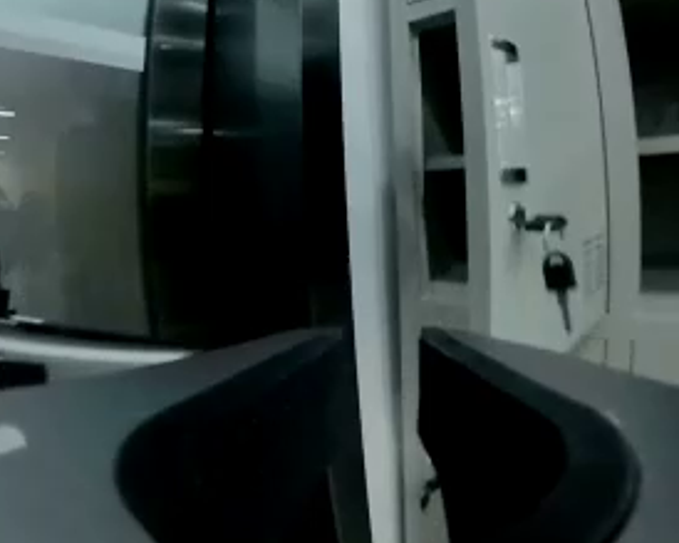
- Distance of the surface at (586, 73) from the lens, in cm? Number only.
= 31.9
- Distance of the dark glossy steel-framed wall at (219, 3) from the lens, in cm? Number only.
= 47.7
- Distance of the surface at (595, 350) from the lens, in cm? Number only.
= 42.6
- Distance of the surface at (489, 135) from the lens, in cm? Number only.
= 20.9
- Distance of the surface at (586, 78) from the lens, in cm? Number only.
= 31.9
- Distance of the surface at (311, 296) from the lens, in cm? Number only.
= 46.9
- From where this photo was taken, how far away is the surface at (618, 199), in cm? Number only.
= 36.7
